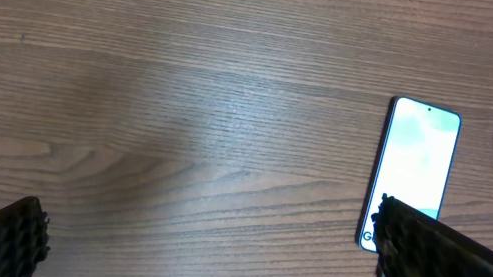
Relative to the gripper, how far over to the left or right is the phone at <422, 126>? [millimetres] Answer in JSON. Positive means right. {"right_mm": 224}
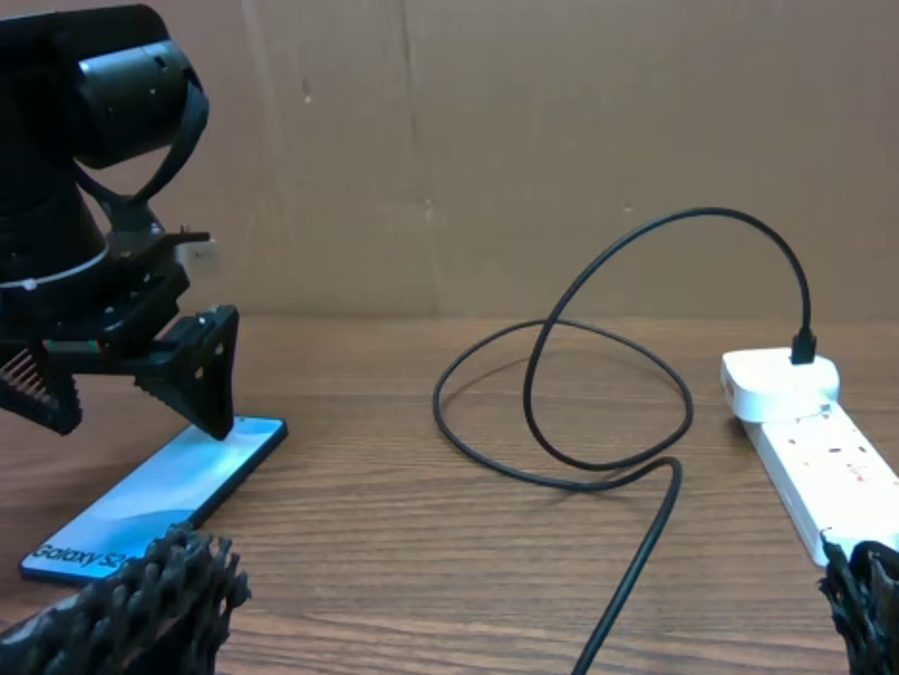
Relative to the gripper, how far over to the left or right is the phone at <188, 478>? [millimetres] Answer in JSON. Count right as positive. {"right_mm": -231}
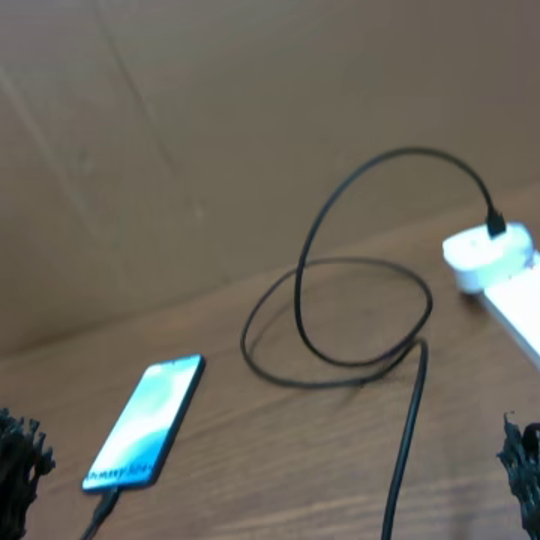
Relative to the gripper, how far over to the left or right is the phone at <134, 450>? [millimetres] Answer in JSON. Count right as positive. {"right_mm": -133}
